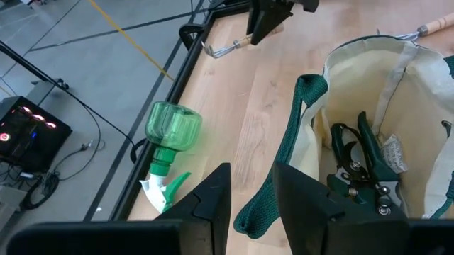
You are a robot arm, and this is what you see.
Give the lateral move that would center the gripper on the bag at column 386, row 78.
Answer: 147 mm right
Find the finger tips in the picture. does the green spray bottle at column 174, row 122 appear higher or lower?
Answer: Higher
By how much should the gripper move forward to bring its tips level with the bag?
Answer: 135 mm
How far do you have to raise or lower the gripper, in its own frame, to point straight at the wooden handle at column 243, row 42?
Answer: 63 mm up
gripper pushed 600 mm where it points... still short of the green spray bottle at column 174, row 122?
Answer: No
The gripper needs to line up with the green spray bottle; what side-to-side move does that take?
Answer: 97 mm left
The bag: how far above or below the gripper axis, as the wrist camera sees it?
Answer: 26 mm up
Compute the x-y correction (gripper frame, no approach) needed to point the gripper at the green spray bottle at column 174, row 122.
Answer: 97 mm left; 58 mm down
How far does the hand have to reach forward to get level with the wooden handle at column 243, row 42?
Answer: 348 mm
